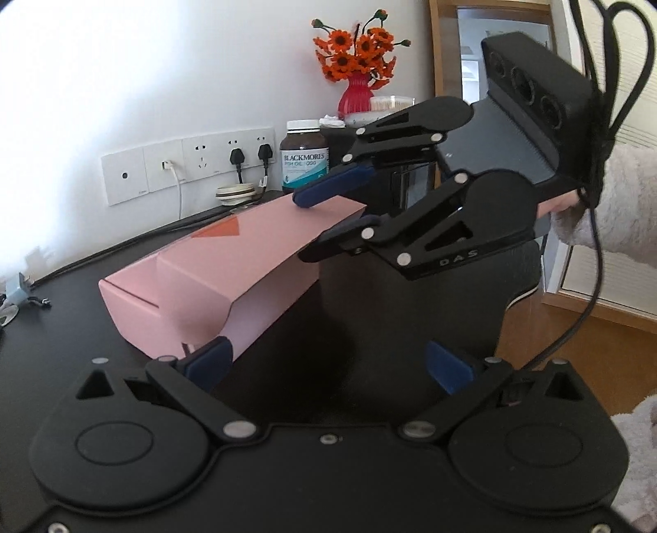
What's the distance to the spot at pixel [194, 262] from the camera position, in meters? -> Approx. 0.143m
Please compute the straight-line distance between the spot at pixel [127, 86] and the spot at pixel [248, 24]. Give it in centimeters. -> Approx. 33.3cm
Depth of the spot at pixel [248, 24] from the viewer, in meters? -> Approx. 0.531m
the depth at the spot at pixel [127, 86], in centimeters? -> Approx. 38.6cm
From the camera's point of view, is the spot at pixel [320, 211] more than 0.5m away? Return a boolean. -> False
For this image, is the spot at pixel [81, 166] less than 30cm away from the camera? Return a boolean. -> False
